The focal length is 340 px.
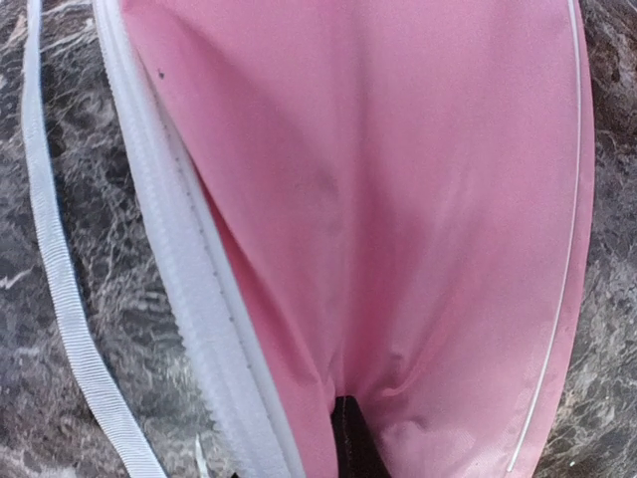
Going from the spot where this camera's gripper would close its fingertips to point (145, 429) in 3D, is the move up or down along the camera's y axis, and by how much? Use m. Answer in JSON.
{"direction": "down", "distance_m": 0.023}

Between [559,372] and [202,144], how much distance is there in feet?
0.486

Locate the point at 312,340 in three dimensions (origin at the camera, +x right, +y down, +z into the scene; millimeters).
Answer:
(1, 29, 97)

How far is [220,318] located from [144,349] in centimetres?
3.9

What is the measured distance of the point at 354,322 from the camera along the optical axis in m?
0.097

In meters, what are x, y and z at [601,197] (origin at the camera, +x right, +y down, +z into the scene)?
(0.110, -0.016, 0.095)

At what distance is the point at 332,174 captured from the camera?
9.5 centimetres

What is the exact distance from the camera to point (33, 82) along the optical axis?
0.339ft

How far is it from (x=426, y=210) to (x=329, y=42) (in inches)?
2.31

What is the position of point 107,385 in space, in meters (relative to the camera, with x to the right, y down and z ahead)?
(-0.079, 0.057, 0.110)

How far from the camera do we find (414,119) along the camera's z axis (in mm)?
93

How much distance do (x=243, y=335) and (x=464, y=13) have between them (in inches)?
4.94

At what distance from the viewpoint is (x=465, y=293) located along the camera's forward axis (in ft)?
0.314

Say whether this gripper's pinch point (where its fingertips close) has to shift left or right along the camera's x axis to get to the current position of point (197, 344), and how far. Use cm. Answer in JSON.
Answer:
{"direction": "left", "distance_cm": 3.4}

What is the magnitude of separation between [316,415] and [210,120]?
88mm

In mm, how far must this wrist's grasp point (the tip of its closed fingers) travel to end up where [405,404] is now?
31

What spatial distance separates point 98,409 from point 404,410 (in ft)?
0.395

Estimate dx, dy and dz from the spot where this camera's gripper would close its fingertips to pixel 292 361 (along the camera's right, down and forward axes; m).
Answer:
(-0.005, -0.016, 0.002)

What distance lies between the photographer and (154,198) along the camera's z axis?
0.095 meters

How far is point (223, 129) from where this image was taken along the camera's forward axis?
9.5 cm

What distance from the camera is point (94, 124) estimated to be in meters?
0.103

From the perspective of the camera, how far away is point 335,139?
0.311 ft
